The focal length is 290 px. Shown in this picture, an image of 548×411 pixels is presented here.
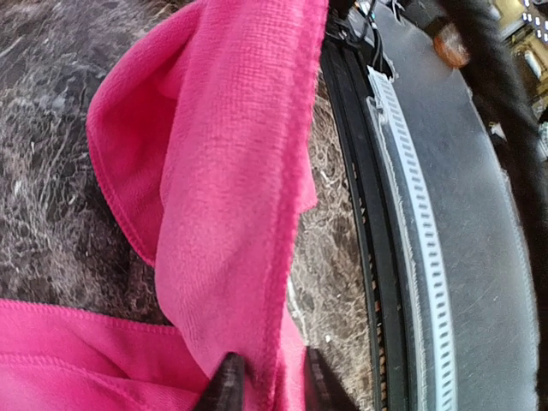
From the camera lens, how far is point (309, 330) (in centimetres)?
19.0

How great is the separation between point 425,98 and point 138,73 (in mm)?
455

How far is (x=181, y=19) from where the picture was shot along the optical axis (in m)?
0.098

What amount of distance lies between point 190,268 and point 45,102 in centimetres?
17.8

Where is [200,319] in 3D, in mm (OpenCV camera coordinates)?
(-23, 40, 96)

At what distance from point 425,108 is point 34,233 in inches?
19.60

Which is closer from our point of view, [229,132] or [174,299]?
[229,132]

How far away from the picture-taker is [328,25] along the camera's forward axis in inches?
13.70

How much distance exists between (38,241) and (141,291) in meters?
0.070

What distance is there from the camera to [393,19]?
0.531m

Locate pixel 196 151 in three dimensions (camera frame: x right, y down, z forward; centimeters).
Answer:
(-2.1, -1.6, 8.4)

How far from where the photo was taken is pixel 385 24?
484 mm

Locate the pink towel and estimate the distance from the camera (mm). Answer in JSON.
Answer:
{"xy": [223, 197], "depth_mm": 81}

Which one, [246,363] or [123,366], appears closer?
[246,363]

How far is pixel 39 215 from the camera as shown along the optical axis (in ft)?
0.458

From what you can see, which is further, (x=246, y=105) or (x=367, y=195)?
(x=367, y=195)

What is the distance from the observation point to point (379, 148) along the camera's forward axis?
0.296 m

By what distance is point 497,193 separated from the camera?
44.4 centimetres
